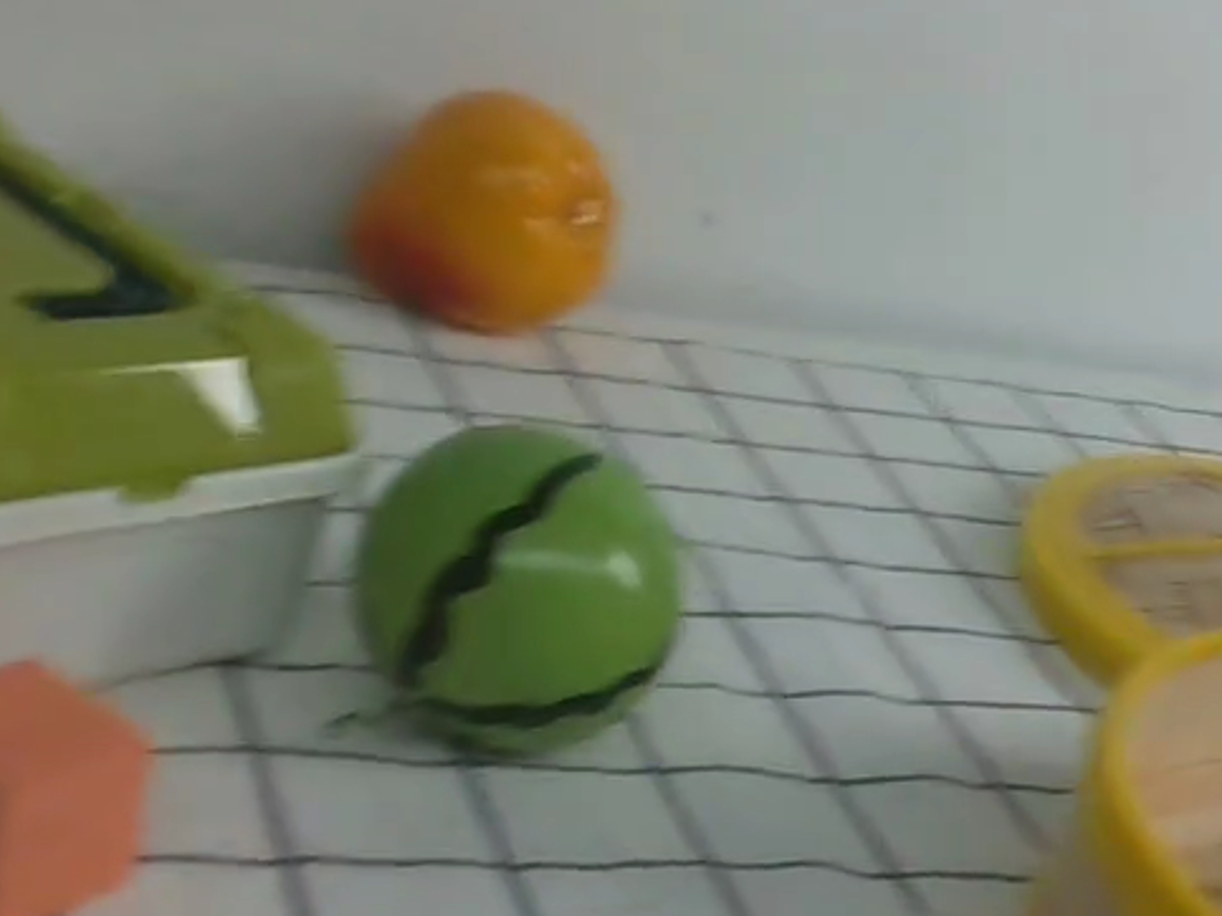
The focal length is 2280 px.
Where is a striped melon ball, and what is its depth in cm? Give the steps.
Position in the image: (522, 575)
Opposite edges: (423, 454), (614, 722)
Size in pixels = sqrt((614 - 423)^2 + (722 - 454)^2) = 329 px
Physical size: about 7.5 cm
Depth = focal length * physical size / size in pixels = 2280 * 7.5 / 329 = 52.0 cm
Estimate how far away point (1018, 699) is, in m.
0.644
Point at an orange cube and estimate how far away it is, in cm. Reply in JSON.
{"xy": [16, 760], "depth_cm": 41.6}
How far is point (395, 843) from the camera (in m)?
0.490
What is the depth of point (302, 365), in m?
0.499
